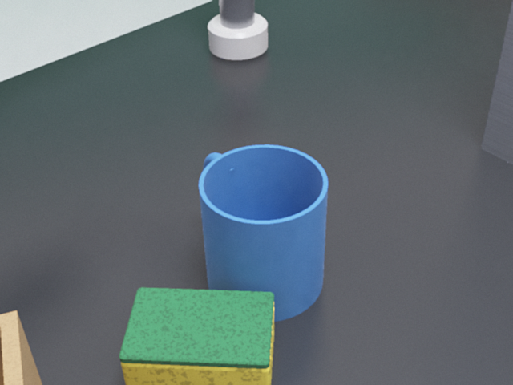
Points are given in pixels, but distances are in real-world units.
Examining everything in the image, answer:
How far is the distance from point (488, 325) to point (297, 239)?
155 millimetres

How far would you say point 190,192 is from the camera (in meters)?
0.625

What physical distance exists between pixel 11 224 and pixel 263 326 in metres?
0.262

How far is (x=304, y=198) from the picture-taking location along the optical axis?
52.5cm

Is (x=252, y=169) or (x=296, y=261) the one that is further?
(x=252, y=169)

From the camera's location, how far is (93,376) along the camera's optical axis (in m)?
0.471

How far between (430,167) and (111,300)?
31.2 cm

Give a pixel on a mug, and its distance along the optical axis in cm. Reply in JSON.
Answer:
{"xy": [265, 245], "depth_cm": 45.8}

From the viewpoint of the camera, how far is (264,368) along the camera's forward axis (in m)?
0.434

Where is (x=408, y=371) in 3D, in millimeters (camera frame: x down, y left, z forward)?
(120, -101, 468)

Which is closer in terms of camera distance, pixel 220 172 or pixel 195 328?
pixel 195 328

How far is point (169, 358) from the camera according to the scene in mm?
436

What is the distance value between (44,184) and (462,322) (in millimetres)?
380

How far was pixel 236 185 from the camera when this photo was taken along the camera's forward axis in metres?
0.529

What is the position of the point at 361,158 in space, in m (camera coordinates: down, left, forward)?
(-0.032, -0.099, 0.659)

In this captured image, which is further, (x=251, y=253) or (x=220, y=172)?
(x=220, y=172)

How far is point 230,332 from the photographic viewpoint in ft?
1.480

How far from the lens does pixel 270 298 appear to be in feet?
1.552
